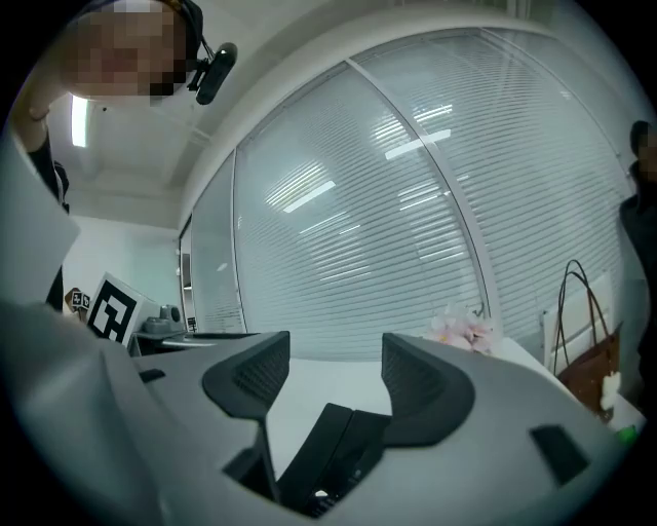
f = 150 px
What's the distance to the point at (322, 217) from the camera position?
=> 59.0 cm
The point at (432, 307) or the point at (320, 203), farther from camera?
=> the point at (320, 203)
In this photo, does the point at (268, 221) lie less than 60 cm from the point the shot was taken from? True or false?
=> false
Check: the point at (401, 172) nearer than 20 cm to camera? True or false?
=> false
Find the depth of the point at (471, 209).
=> 33.3 cm
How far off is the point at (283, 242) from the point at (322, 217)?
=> 21.6 cm
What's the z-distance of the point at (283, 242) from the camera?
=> 67.2 cm
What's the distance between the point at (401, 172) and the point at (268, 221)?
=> 62.7 cm
